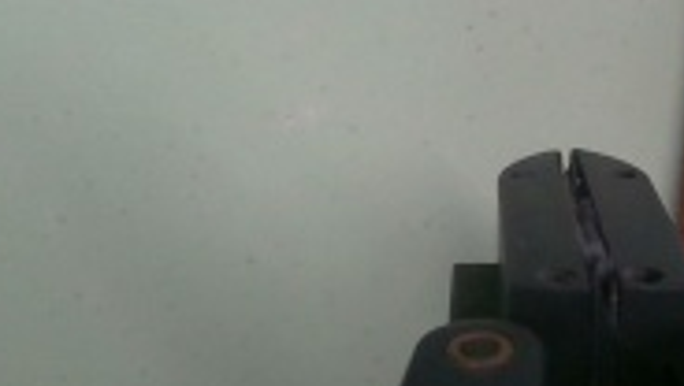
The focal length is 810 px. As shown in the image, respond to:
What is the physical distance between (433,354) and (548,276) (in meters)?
0.015

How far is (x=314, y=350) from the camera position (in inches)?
5.44

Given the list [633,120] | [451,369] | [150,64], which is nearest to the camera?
[451,369]

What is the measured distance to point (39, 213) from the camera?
0.154 m

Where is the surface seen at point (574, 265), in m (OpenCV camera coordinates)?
(0.023, 0.007, 0.077)

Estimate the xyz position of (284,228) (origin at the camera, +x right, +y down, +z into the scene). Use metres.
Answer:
(-0.009, 0.006, 0.143)

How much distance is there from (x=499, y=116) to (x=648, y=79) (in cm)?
2.7

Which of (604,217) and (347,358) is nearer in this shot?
(604,217)

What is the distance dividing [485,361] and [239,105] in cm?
9.2

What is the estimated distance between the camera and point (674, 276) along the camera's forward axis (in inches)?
2.88

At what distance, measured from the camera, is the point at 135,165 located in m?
0.152

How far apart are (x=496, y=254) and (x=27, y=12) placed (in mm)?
98

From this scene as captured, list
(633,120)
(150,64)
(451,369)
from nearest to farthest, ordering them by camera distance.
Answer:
(451,369) → (633,120) → (150,64)

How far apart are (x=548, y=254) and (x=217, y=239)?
0.078 metres

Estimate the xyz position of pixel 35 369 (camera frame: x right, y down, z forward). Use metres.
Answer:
(-0.050, 0.030, 0.149)

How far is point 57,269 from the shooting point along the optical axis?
0.496ft

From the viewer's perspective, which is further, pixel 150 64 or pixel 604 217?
pixel 150 64

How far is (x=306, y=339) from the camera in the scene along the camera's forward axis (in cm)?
13.9

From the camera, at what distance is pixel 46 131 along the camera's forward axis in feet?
0.515

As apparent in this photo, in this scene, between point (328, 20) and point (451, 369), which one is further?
point (328, 20)

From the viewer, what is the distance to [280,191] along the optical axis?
14.5 centimetres

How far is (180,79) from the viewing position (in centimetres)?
15.3
